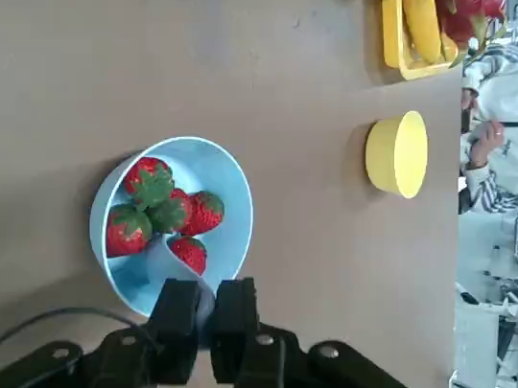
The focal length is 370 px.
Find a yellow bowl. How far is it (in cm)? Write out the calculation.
Location: (393, 173)
Edges: (396, 117), (396, 193)
Size in the image = 193 - 117 = 76 px
Physical size ≈ 9.8 cm
Distance from the camera = focal length * physical size / size in the image = 370 * 9.8 / 76 = 47.7 cm
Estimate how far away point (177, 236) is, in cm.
26.8
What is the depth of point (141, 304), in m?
0.231
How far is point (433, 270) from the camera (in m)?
0.751
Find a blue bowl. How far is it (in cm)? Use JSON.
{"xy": [201, 164], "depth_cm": 27.6}
